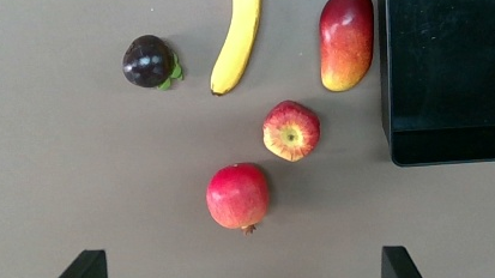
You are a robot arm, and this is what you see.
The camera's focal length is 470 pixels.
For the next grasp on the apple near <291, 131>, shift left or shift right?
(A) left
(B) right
B
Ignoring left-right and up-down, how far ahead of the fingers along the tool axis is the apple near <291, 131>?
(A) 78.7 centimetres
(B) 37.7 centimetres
B
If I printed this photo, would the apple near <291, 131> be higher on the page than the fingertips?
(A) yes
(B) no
A
